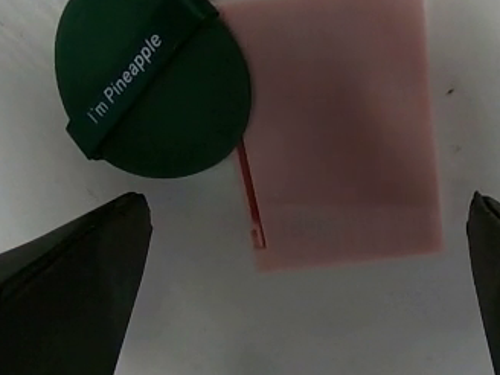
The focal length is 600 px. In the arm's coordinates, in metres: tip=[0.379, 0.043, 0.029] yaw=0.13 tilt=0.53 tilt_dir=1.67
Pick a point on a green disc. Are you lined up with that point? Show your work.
Green disc: pixel (151, 67)
Where the gripper would land: (307, 199)
Gap right in the picture ~ -0.035 m
Gap up in the picture ~ 0.036 m
Picture right, in the arm's axes = (cos(yaw), sin(yaw)) = (cos(0.13), sin(0.13)) = (0.992, 0.130)
Picture up, in the arm's axes = (-sin(yaw), cos(yaw)) = (-0.130, 0.992)
Move = gap right * picture right + gap up * picture up = -0.035 * (0.992, 0.130) + 0.036 * (-0.130, 0.992) = (-0.039, 0.031) m
Target = tip + move = (0.379, 0.043) + (-0.039, 0.031) = (0.340, 0.074) m
Length of the move = sqrt((-0.039)**2 + 0.031**2) = 0.050 m
Lined up (within 0.02 m)? 0.050 >= 0.02, so no
